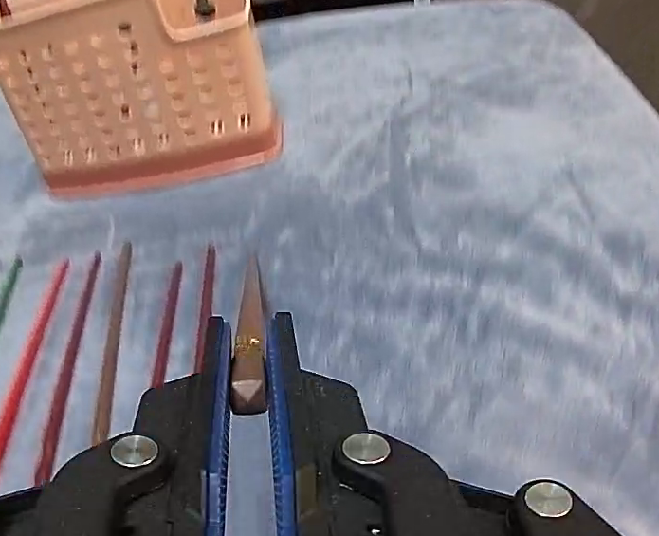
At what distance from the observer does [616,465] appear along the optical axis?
0.710 ft

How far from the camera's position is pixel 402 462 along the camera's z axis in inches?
2.90

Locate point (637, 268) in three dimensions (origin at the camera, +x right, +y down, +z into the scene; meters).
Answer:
(0.167, 0.005, 0.288)

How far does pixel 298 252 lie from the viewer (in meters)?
0.333

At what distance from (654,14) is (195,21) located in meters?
0.855

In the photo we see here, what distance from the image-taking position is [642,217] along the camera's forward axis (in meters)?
0.311

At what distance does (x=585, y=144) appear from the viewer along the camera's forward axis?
0.367 meters

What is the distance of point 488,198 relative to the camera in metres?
0.342

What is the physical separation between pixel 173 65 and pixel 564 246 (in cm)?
25.7

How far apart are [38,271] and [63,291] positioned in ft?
0.108

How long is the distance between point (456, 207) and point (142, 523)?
299 millimetres

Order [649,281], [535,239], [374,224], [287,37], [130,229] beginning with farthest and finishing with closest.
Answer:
[287,37], [130,229], [374,224], [535,239], [649,281]

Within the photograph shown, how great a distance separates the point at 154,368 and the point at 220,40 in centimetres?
20.0

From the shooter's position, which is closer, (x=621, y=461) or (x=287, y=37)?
(x=621, y=461)

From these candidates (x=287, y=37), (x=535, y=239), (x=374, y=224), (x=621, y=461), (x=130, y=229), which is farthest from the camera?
(x=287, y=37)

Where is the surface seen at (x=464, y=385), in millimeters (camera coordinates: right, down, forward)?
(61, 54, 258)

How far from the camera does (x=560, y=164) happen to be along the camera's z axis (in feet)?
1.167

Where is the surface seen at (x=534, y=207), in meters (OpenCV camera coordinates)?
(0.121, -0.033, 0.331)

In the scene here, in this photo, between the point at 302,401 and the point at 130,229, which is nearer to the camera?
the point at 302,401

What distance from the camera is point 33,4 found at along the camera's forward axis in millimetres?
353

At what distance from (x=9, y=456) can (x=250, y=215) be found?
202 mm

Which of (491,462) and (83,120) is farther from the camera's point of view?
(83,120)

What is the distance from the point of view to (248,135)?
0.388 m
